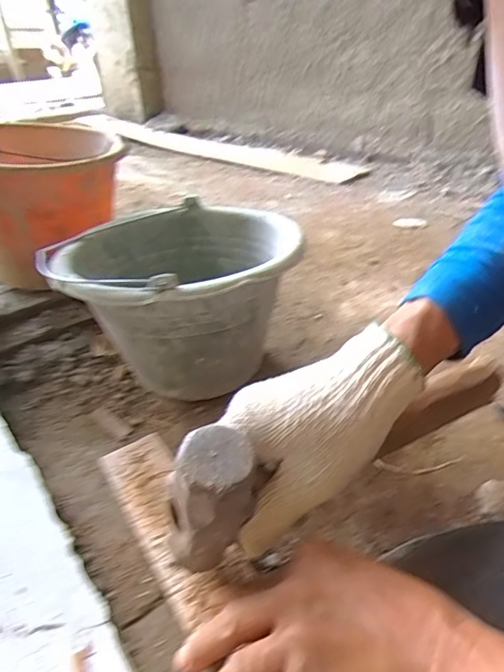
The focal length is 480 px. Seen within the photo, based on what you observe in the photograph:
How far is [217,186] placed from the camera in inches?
51.99

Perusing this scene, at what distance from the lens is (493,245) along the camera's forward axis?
32.3cm

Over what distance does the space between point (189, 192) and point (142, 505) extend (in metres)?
1.05

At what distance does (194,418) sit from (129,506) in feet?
0.46

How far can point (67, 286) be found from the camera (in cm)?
44.5

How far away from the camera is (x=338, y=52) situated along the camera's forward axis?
1477mm

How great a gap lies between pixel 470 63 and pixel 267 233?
3.318 ft

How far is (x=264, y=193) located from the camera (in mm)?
1219

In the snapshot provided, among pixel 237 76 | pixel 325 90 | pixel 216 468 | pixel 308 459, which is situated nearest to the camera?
pixel 216 468

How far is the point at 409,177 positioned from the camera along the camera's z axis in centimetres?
133.1

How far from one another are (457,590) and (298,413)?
0.16 metres

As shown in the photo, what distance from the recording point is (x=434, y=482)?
42.6 cm

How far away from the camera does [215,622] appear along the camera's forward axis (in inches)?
11.09

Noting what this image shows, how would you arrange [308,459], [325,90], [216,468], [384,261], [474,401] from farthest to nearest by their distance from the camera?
[325,90] > [384,261] > [474,401] > [308,459] > [216,468]

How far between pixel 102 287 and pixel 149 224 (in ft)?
0.64

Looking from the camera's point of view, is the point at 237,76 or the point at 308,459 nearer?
the point at 308,459

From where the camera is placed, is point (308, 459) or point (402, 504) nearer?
point (308, 459)

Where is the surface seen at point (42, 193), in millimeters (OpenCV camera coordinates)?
(-265, -181, 608)

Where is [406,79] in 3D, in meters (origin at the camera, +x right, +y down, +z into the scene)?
(0.438, -0.726, 1.358)

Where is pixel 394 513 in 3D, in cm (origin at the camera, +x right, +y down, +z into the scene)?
(12.2, 15.1, 40.9)

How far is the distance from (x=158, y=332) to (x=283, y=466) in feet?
0.74

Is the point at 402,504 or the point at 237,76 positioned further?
the point at 237,76

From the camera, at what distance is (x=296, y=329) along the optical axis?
655 millimetres
